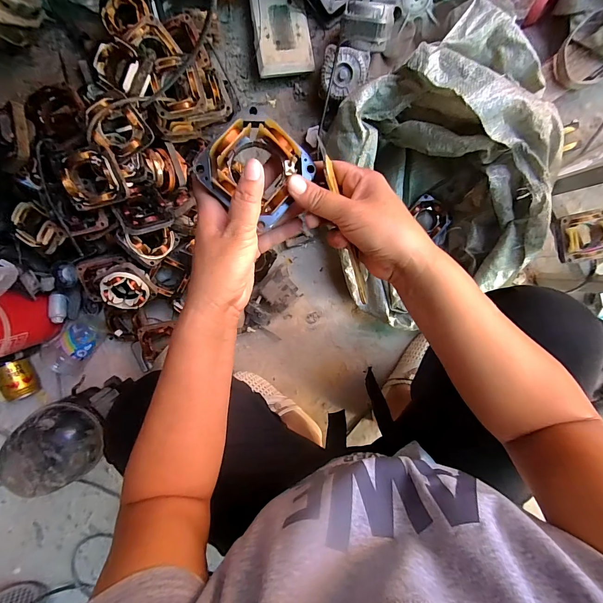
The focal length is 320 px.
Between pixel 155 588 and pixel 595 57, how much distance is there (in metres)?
0.98

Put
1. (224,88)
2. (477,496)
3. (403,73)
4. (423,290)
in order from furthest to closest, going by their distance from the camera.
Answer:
(224,88), (403,73), (423,290), (477,496)

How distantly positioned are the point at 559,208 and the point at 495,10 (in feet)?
1.10

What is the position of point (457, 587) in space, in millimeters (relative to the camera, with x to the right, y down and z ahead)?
(85, 156, 176)

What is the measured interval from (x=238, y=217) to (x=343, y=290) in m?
0.47

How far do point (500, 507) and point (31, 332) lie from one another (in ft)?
2.56

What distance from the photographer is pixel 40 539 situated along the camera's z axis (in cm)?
75.8

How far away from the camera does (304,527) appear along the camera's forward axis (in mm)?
214

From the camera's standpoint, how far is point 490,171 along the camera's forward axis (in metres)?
0.53

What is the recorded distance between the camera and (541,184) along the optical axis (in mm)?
493

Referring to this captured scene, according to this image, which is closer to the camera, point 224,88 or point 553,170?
point 553,170

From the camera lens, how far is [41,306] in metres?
0.64

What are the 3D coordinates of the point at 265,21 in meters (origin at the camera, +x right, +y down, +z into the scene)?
(-0.066, -0.517, 0.595)

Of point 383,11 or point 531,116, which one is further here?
point 383,11

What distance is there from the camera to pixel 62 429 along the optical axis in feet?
1.92

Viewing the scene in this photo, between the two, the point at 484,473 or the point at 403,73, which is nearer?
the point at 484,473

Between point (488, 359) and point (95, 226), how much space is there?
1.937ft

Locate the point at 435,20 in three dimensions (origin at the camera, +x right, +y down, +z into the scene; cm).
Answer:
(24.6, -51.5, 59.1)

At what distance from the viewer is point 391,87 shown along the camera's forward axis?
0.52 metres

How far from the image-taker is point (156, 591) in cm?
18.7

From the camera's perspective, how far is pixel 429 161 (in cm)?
62.4

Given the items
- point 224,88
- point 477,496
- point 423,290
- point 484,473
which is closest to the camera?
point 477,496

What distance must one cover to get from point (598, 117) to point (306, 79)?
1.956 ft
